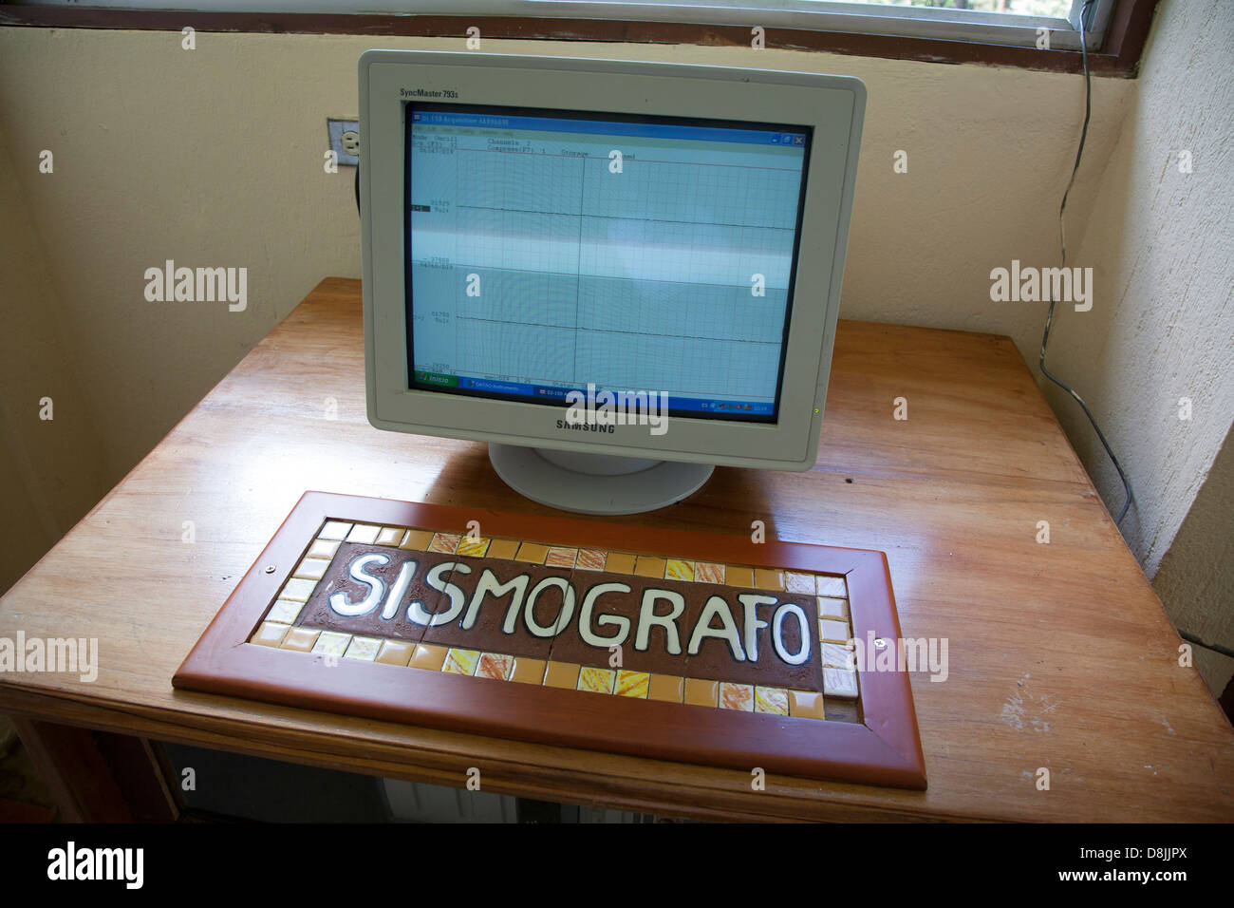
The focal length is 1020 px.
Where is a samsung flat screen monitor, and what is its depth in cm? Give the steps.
Position in the image: (604, 266)
Edges: (363, 225), (837, 303)
Apparent span = sqrt((837 - 363)^2 + (303 - 225)^2) = 480 px
Actual span: about 40.8 cm
Distance from the camera = focal length * actual span / apparent span = 1020 * 40.8 / 480 = 86.7 cm
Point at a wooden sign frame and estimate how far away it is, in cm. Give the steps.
Position in the image: (567, 708)
Edges: (215, 621), (912, 702)
Apparent span = sqrt((912 - 215)^2 + (702 - 621)^2) = 702 px
Actual span: about 51.9 cm
Distance from the camera = focal length * actual span / apparent span = 1020 * 51.9 / 702 = 75.4 cm
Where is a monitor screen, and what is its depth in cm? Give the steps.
Position in the image: (601, 255)
Edges: (408, 239), (794, 274)
Apparent span = sqrt((794 - 408)^2 + (274 - 239)^2) = 388 px
Actual span: about 32.8 cm
Distance from the camera = focal length * actual span / apparent span = 1020 * 32.8 / 388 = 86.2 cm
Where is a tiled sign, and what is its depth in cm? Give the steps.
Position in the image: (564, 629)
Edges: (231, 604), (904, 685)
Apparent span = sqrt((904 - 231)^2 + (685 - 604)^2) = 678 px
Actual span: about 54.1 cm
Distance from the camera = focal length * actual span / apparent span = 1020 * 54.1 / 678 = 81.4 cm
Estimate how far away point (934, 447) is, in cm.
105.3
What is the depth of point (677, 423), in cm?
89.6
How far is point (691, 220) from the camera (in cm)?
84.3
